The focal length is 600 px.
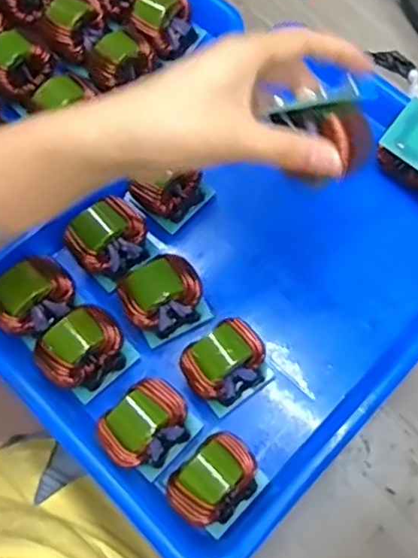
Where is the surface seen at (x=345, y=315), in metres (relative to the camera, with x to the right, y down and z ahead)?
(0.095, 0.025, 0.408)

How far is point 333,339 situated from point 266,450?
8.6 cm

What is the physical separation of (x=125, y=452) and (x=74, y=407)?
0.201 ft

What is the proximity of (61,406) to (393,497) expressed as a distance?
0.211 m

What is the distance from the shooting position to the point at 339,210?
0.436 metres

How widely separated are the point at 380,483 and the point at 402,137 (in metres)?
0.225

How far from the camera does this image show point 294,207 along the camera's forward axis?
17.37 inches

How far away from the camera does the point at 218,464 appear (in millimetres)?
326

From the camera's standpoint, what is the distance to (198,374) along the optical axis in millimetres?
355

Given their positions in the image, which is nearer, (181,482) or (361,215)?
(181,482)

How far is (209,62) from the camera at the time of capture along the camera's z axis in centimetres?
28.4

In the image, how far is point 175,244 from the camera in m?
0.428

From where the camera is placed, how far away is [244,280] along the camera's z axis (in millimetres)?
426

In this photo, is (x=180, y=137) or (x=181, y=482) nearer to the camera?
(x=180, y=137)

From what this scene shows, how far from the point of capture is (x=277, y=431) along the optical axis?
375 mm

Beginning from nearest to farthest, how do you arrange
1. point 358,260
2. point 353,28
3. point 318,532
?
1. point 318,532
2. point 358,260
3. point 353,28

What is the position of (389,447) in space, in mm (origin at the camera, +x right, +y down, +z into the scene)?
(111, 104, 363)

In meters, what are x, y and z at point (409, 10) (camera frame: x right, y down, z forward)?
(0.169, -0.226, 0.484)

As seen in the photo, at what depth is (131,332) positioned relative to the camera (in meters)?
0.399

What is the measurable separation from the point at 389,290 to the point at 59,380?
22.1 centimetres

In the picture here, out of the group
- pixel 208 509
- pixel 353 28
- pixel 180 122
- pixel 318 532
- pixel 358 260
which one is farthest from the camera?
pixel 353 28

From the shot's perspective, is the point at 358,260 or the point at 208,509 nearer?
the point at 208,509

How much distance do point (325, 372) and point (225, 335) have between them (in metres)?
0.079
